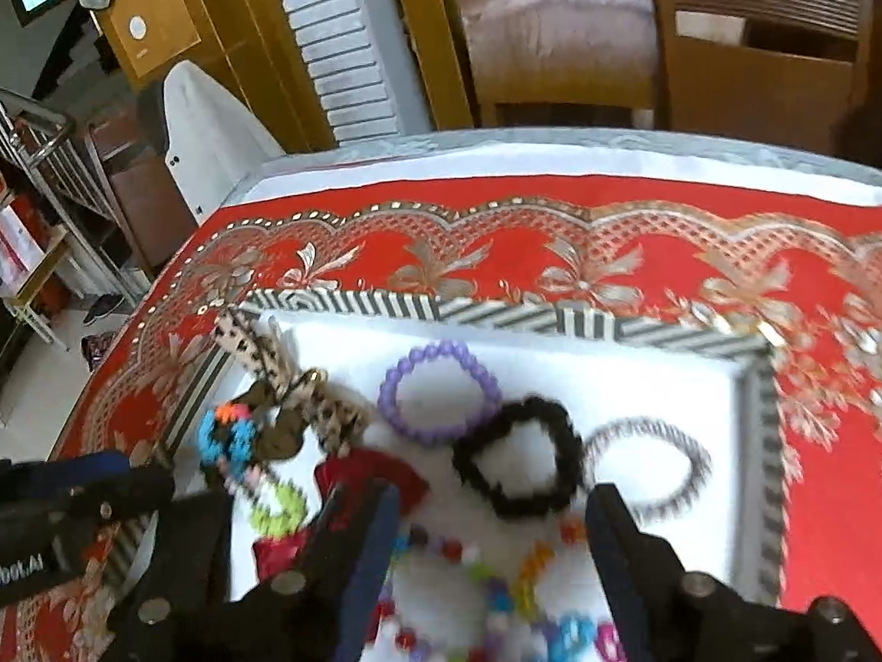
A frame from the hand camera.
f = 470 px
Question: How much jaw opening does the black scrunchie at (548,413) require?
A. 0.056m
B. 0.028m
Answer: A. 0.056m

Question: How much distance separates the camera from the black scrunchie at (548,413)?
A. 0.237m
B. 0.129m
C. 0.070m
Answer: A. 0.237m

